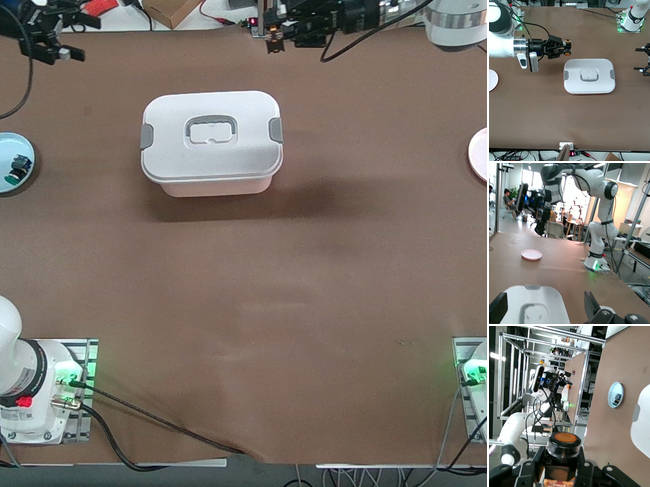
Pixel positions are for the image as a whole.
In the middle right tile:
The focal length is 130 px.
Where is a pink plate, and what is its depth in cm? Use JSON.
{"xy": [532, 254], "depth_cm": 116.6}
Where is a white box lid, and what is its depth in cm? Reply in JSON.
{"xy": [536, 303], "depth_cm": 48.6}
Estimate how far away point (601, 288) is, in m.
0.886
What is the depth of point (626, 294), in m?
0.871
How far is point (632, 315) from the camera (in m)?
0.098
